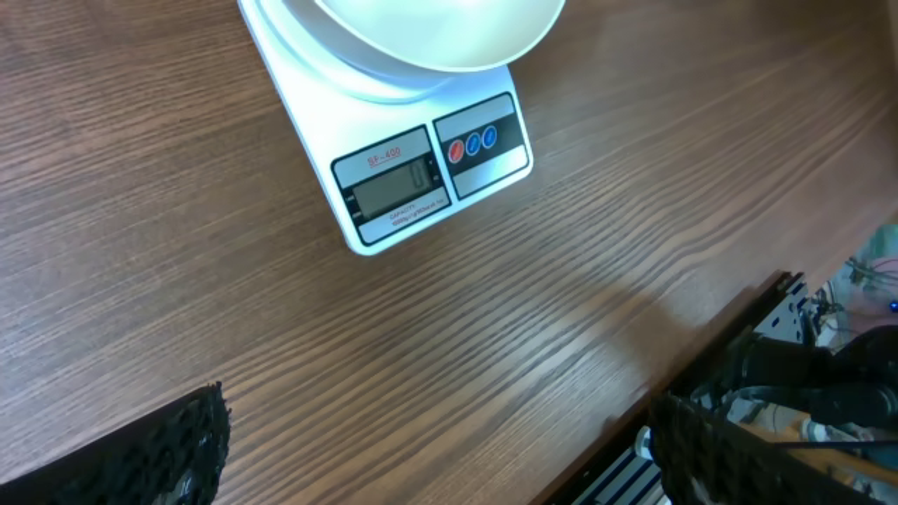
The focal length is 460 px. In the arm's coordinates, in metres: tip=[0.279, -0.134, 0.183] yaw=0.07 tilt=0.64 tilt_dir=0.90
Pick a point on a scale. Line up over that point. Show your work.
Scale: at (416, 142)
Where the gripper would land: (300, 309)
Offset right in the picture: about 0.064 m
Offset up in the picture: about 0.104 m
Picture right, in the arm's axes = (cos(yaw), sin(yaw)) = (cos(0.07), sin(0.07)) = (0.998, 0.070)
Picture up, in the arm's axes = (-sin(yaw), cos(yaw)) = (-0.070, 0.998)
Move = offset right * picture right + offset up * picture up = 0.064 * (0.998, 0.070) + 0.104 * (-0.070, 0.998) = (0.057, 0.108) m
New position = tip + move = (0.279, -0.134) + (0.057, 0.108) = (0.336, -0.026) m
Length of the move = sqrt(0.057^2 + 0.108^2) = 0.122 m
Lined up before the move (within 0.02 m)? 0.122 >= 0.02, so no
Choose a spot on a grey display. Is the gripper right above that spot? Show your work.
Grey display: at (403, 183)
Where the gripper would land: (300, 309)
Offset right in the picture: about 0.058 m
Offset up in the picture: about 0.078 m
Picture right, in the arm's axes = (cos(yaw), sin(yaw)) = (cos(0.07), sin(0.07)) = (0.998, 0.070)
Picture up, in the arm's axes = (-sin(yaw), cos(yaw)) = (-0.070, 0.998)
Move = offset right * picture right + offset up * picture up = 0.058 * (0.998, 0.070) + 0.078 * (-0.070, 0.998) = (0.052, 0.082) m
New position = tip + move = (0.279, -0.134) + (0.052, 0.082) = (0.331, -0.052) m
Length of the move = sqrt(0.052^2 + 0.082^2) = 0.097 m
Lined up (within 0.02 m)? 0.097 >= 0.02, so no
